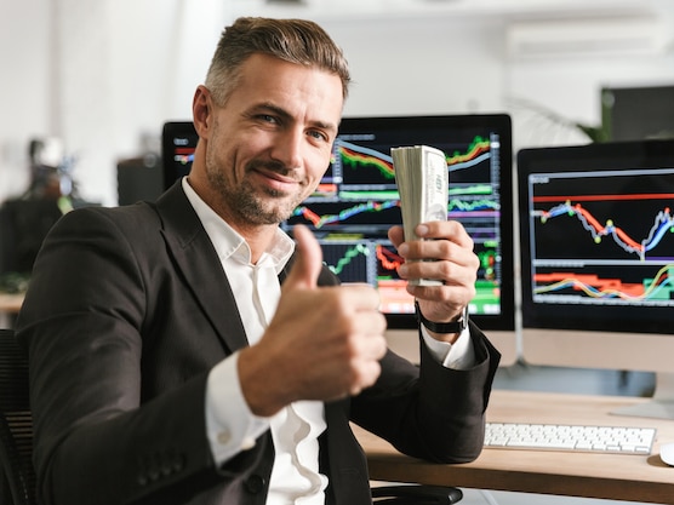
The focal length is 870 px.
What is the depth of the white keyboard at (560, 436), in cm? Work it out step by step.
Edge pixels: (484, 434), (653, 442)
True size ≈ 28.8 cm
Apparent size = √((653 - 484)² + (442 - 434)²) = 169 px
Distance = focal length × true size / apparent size = 870 × 28.8 / 169 = 148.3 cm
